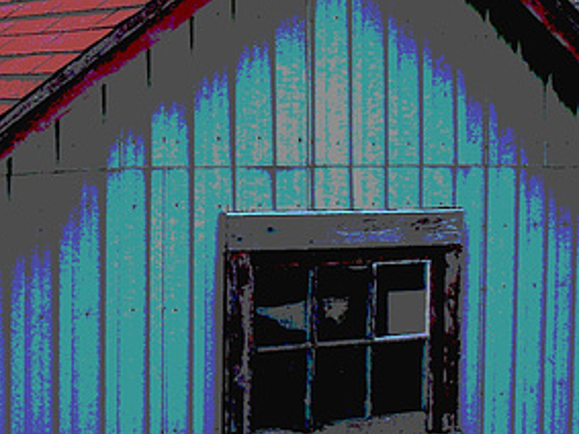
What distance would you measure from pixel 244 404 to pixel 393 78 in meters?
1.82

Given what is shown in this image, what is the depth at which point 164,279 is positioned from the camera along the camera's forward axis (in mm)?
5208

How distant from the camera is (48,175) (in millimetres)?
4867

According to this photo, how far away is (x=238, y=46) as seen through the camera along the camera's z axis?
536 cm

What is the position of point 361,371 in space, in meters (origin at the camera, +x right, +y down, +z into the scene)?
(0.36, 0.78, 5.89)

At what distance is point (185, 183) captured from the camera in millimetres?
5244

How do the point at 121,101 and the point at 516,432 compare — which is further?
the point at 516,432

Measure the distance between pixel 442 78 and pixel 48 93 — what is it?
7.73 feet

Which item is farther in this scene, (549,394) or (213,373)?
(549,394)

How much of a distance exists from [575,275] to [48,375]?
3.22 metres

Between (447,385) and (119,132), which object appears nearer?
(119,132)

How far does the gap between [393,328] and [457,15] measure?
65.4 inches

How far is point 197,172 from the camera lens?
5.28 meters

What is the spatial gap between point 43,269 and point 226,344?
3.19 feet

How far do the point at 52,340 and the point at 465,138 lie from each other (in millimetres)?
2508

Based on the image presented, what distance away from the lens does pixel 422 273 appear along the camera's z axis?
20.0ft

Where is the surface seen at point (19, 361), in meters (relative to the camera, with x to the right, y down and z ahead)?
(-1.15, 0.62, 4.80)

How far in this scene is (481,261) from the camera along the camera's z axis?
6255mm

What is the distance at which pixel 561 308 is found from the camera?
6.64 meters

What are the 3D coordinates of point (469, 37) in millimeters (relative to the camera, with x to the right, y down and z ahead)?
(931, -935, 6165)

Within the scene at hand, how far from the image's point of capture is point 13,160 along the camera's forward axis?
4766 millimetres
